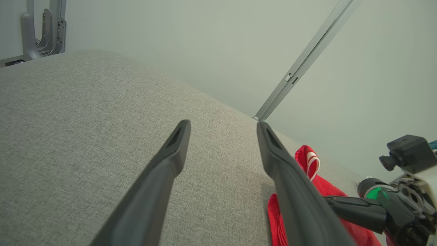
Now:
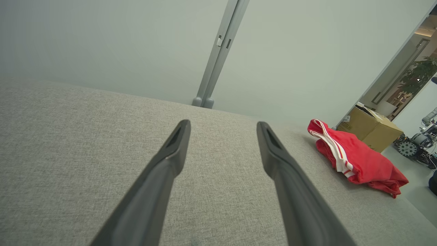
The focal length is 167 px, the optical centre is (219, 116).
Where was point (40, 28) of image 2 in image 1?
[168, 42]
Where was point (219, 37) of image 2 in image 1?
[289, 74]
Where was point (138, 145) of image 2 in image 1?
[232, 132]
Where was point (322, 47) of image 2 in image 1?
[384, 102]
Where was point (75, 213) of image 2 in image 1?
[208, 153]
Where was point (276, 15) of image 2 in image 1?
[344, 66]
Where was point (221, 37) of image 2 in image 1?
[290, 74]
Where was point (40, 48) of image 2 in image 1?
[163, 54]
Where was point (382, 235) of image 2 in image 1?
out of view
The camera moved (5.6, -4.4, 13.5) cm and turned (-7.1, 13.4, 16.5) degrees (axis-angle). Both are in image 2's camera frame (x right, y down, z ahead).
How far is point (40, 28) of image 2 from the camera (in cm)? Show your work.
Match in image 1: (168, 42)
Lens distortion: too large to triangulate
Depth by eye ~ 43.1 cm
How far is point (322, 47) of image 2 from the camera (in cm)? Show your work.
Match in image 1: (384, 102)
Lens distortion: too large to triangulate
Depth by eye ~ 74.6 cm
